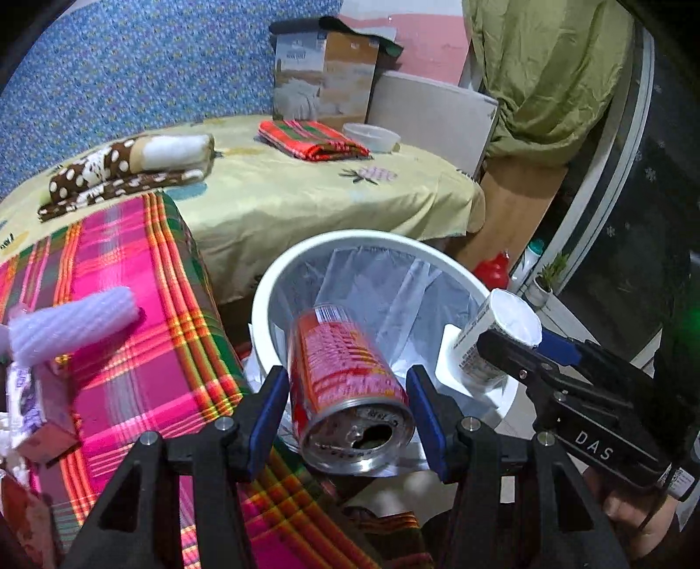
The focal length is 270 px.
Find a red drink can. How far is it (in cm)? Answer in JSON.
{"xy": [345, 385], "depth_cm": 9.0}
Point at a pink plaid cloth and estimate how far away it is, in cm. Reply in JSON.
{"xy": [162, 346], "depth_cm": 16.0}
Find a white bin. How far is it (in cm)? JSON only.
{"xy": [280, 272], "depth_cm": 23.0}
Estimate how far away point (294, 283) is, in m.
0.266
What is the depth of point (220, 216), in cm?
42.8
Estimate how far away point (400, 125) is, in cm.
102.9
